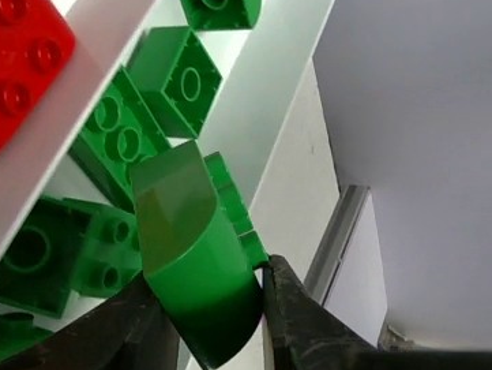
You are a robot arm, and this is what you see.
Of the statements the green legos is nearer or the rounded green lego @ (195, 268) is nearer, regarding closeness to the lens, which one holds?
The rounded green lego is nearer.
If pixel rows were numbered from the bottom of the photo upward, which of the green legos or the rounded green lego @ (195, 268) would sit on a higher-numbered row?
The green legos.
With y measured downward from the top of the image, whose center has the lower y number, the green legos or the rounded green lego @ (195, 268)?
The green legos.
